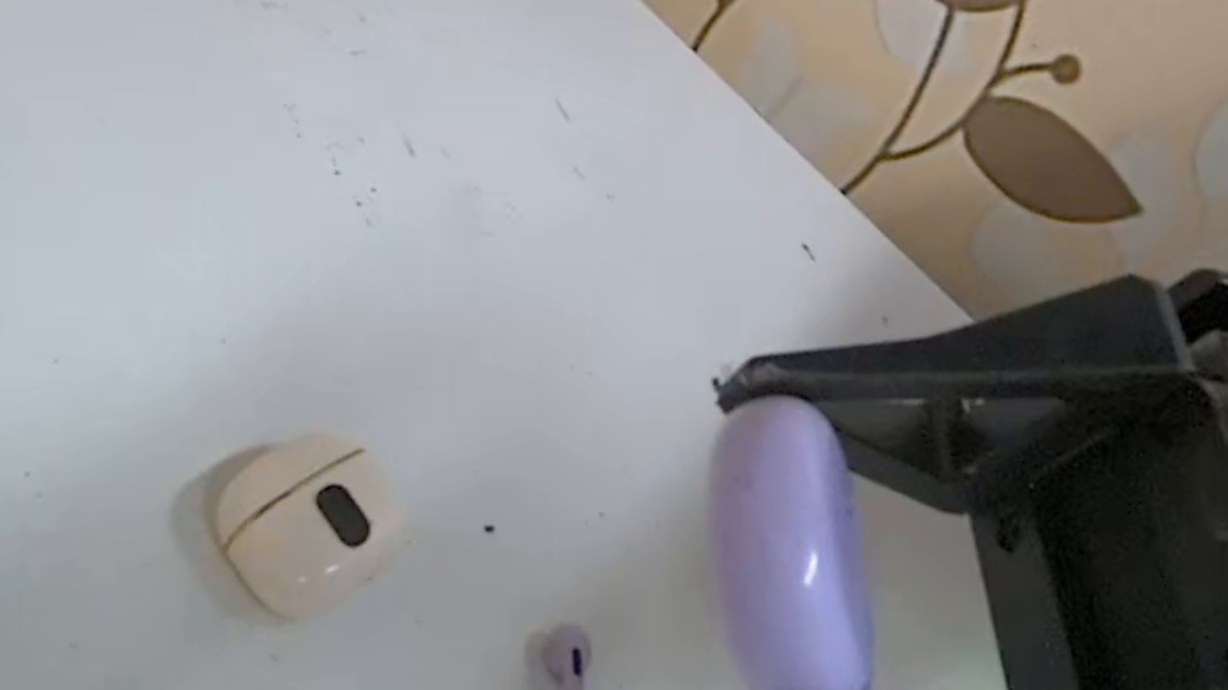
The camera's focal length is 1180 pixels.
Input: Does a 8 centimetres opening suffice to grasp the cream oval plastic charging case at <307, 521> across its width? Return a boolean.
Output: true
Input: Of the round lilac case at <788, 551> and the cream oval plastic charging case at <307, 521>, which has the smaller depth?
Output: round lilac case
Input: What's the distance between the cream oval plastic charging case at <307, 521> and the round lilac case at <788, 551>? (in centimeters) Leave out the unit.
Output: 17.4
